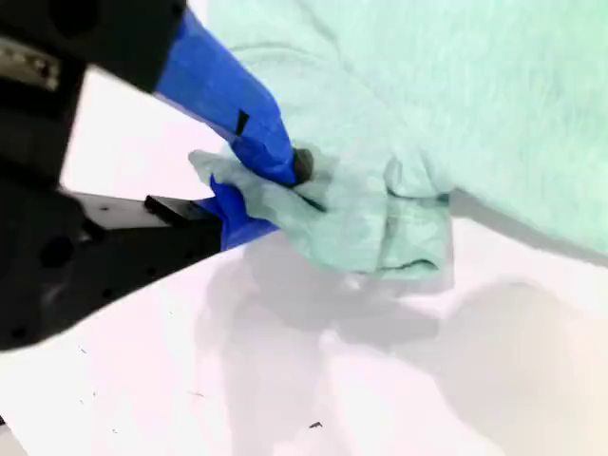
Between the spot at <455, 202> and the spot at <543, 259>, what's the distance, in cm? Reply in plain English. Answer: Estimated: 2.6 cm.
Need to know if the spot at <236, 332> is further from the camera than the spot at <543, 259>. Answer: yep
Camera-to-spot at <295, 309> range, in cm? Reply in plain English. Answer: It's about 15.1 cm away.
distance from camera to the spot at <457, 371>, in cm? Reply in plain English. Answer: Approximately 11.5 cm.
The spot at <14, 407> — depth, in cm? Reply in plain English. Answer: Roughly 28.1 cm from the viewpoint.
